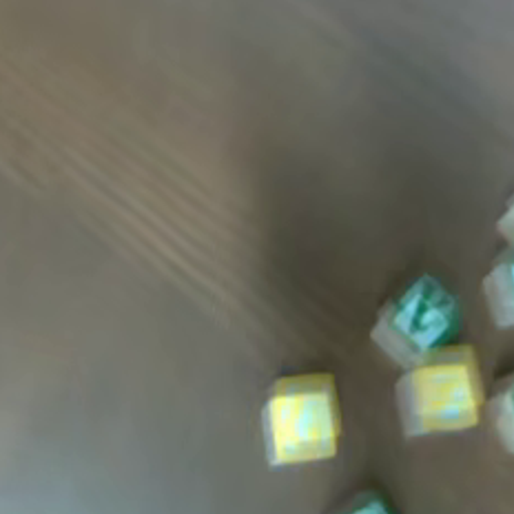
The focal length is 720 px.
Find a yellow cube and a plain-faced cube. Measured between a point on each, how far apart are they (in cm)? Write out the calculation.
Yellow cube: pixel (439, 391), depth: about 37.0 cm
Plain-faced cube: pixel (302, 408), depth: about 35.9 cm
Difference across the image: about 7.2 cm
Depth difference = 37.0 - 35.9 = 1.1 cm
Distance = sqrt(difference across the image^2 + depth difference^2) = sqrt(7.2^2 + 1.1^2) = 7.3 cm
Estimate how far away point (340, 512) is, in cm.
36.7
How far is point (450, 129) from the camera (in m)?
0.477
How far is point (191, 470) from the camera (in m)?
0.370
